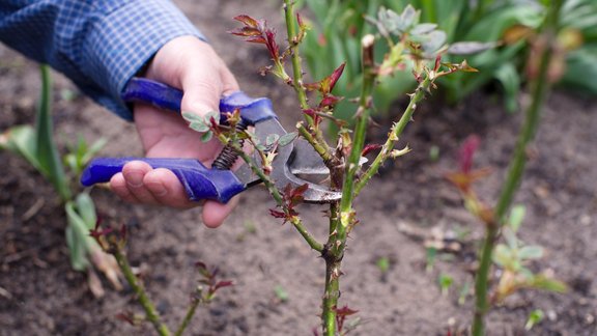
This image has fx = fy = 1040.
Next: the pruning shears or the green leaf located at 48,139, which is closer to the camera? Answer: pruning shears
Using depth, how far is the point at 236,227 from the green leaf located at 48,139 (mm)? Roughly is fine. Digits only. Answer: 220
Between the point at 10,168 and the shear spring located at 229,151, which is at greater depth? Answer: point at 10,168
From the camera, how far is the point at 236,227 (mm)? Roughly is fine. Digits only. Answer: 1130
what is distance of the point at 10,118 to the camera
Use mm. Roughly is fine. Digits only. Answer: 1276
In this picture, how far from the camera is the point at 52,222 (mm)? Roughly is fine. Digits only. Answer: 1101
